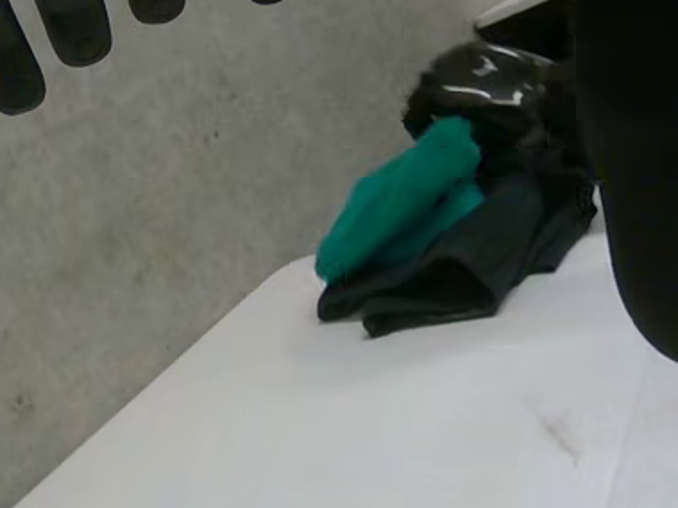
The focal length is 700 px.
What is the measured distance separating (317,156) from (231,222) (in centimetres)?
24.3

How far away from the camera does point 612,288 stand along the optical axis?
53.6 centimetres

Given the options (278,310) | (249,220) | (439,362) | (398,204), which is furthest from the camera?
(249,220)

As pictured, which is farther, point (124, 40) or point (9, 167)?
point (124, 40)

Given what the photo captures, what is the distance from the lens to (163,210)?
0.862m

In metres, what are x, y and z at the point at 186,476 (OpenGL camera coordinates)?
(-0.120, -0.176, -0.544)

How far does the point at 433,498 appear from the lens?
0.400 meters

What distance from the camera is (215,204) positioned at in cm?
93.6

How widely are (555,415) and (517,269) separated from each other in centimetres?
18.6

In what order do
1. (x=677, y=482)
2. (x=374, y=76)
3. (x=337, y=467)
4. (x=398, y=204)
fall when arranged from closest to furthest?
(x=677, y=482) < (x=337, y=467) < (x=398, y=204) < (x=374, y=76)

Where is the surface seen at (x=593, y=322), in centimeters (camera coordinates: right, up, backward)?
(17.7, -4.8, -50.2)

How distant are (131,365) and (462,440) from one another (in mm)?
464

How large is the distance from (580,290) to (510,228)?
79mm

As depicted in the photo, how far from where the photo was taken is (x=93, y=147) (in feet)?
2.610

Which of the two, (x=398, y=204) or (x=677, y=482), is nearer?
(x=677, y=482)

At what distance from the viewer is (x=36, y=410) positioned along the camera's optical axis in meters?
0.682

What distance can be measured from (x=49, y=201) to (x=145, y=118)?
0.185m

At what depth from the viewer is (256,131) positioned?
1.031 metres

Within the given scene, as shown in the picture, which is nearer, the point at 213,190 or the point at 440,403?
the point at 440,403

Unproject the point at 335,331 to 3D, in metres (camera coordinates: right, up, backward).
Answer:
(-0.004, -0.076, -0.685)

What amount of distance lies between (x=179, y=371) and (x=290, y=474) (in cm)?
33.6

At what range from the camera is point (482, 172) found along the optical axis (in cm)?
66.4

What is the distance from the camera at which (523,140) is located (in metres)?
0.664
